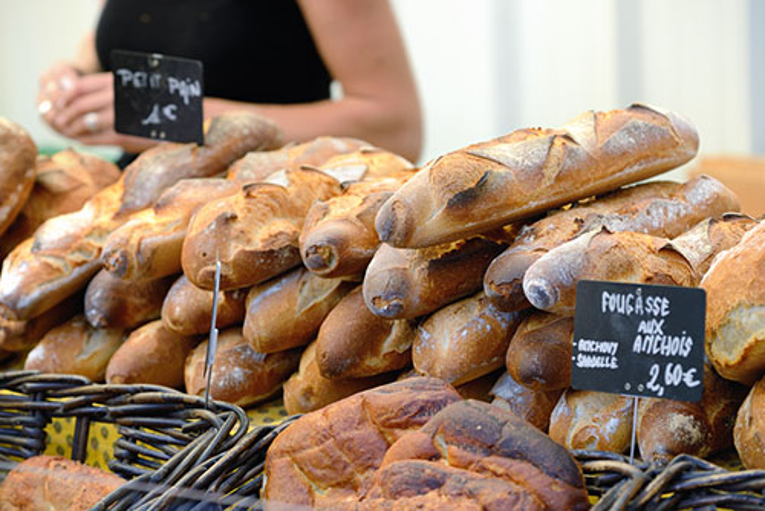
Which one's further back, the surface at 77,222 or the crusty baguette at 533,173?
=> surface at 77,222
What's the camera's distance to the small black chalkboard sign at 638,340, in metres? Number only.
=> 1.002
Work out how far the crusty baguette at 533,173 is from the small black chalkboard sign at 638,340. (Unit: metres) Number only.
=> 0.205
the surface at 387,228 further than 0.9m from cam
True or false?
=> true
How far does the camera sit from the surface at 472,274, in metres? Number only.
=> 1.183
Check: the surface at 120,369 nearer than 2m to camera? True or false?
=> true
